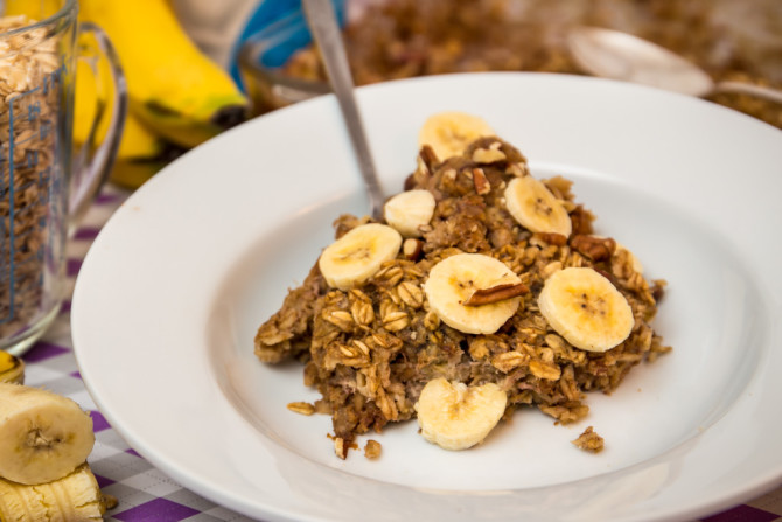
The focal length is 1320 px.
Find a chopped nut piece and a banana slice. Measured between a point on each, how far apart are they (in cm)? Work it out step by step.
Chopped nut piece: pixel (496, 294), depth ~ 39.8 cm
Banana slice: pixel (463, 286), depth ~ 40.4 cm
Gap across the image ~ 1.0 cm
Depth gap = 40.4 - 39.8 = 0.6 cm
Distance = sqrt(gap across the image**2 + depth gap**2) = sqrt(1.0**2 + 0.6**2) = 1.2 cm
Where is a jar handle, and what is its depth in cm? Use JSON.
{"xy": [107, 148], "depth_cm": 49.5}
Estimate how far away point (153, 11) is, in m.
0.588
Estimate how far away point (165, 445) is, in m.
0.360
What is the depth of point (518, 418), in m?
0.415
